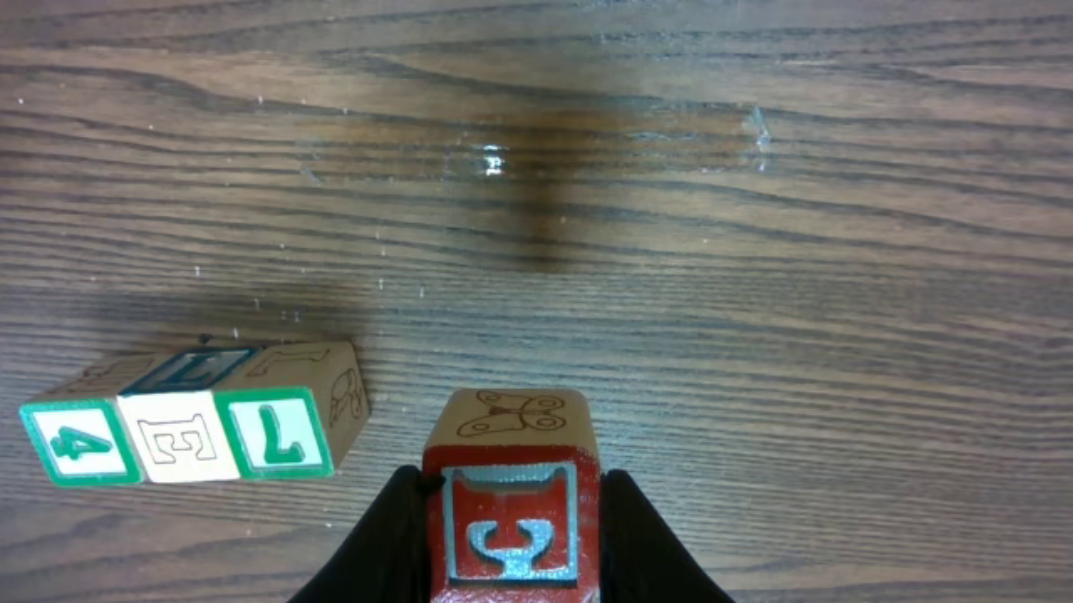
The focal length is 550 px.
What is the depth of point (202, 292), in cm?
17.3
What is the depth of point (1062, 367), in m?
0.16
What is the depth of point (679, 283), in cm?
16.1
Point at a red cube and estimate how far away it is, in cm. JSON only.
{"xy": [507, 505], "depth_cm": 8.4}
